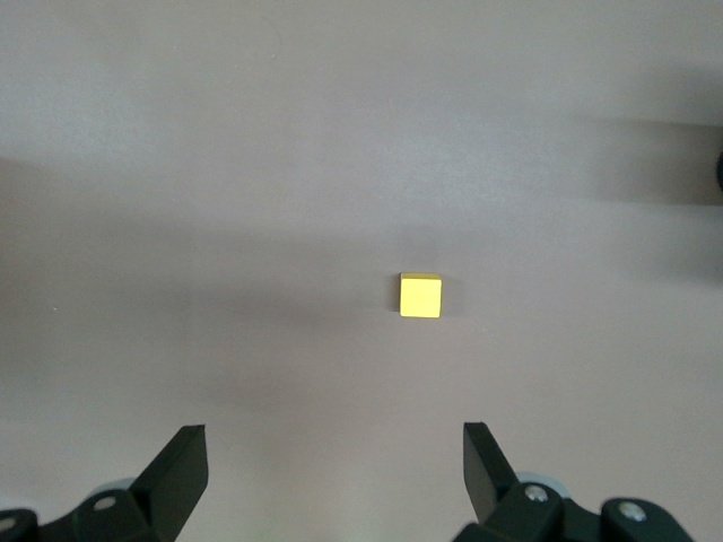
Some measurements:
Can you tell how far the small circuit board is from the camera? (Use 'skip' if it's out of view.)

skip

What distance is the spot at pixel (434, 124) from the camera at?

0.558 m

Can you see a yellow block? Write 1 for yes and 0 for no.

1

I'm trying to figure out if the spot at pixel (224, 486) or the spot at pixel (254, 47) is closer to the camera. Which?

the spot at pixel (254, 47)

